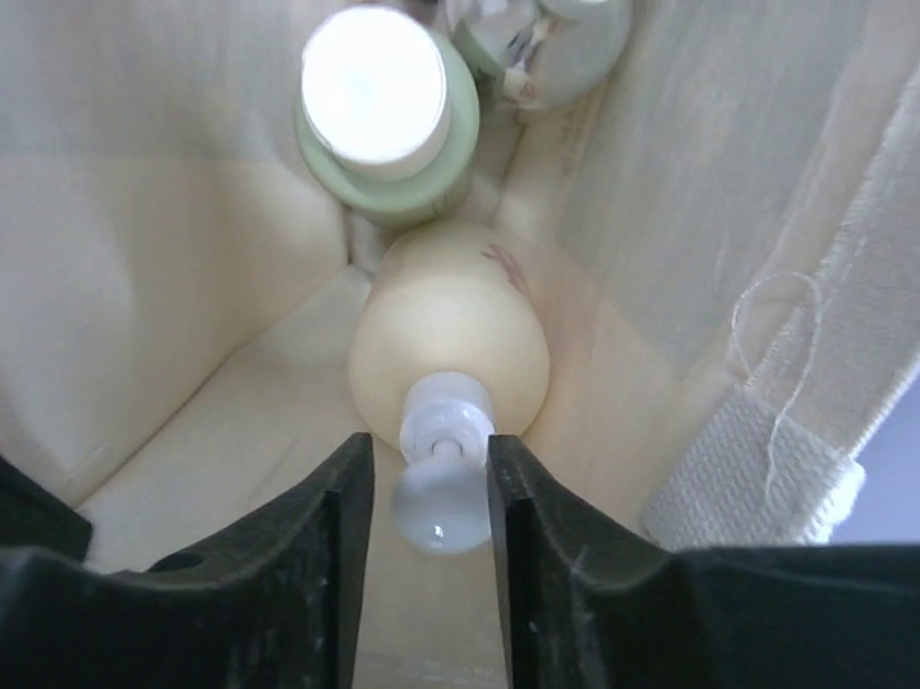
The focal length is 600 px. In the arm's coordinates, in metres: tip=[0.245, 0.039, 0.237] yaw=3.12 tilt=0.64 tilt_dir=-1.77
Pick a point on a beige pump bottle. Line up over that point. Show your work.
Beige pump bottle: at (447, 361)
Going straight down, the gripper lands at: (425, 420)
Offset right in the picture ≈ 0.012 m
Offset up in the picture ≈ 0.005 m
Picture right, in the arm's axes = (cos(yaw), sin(yaw)) = (cos(3.12), sin(3.12)) = (-1.000, 0.022)
Picture up, in the arm's axes = (-sin(yaw), cos(yaw)) = (-0.022, -1.000)
Move = offset right × picture right + offset up × picture up = 0.012 × (-1.000, 0.022) + 0.005 × (-0.022, -1.000) = (-0.012, -0.005) m
New position = tip + move = (0.245, 0.039) + (-0.012, -0.005) = (0.233, 0.034) m
Length of the move = √((-0.012)² + (-0.005)²) = 0.013 m
Lined up before the move (within 0.02 m)? 0.013 < 0.02, so yes
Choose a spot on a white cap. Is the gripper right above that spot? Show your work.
White cap: at (373, 75)
Going straight down, the gripper lands at: (425, 420)
Offset right in the picture ≈ -0.010 m
Offset up in the picture ≈ 0.097 m
Picture right, in the arm's axes = (cos(yaw), sin(yaw)) = (cos(3.12), sin(3.12)) = (-1.000, 0.022)
Picture up, in the arm's axes = (-sin(yaw), cos(yaw)) = (-0.022, -1.000)
Move = offset right × picture right + offset up × picture up = -0.010 × (-1.000, 0.022) + 0.097 × (-0.022, -1.000) = (0.008, -0.097) m
New position = tip + move = (0.245, 0.039) + (0.008, -0.097) = (0.253, -0.058) m
Length of the move = √(0.008² + (-0.097)²) = 0.097 m
Lined up (within 0.02 m)? 0.097 ≥ 0.02, so no
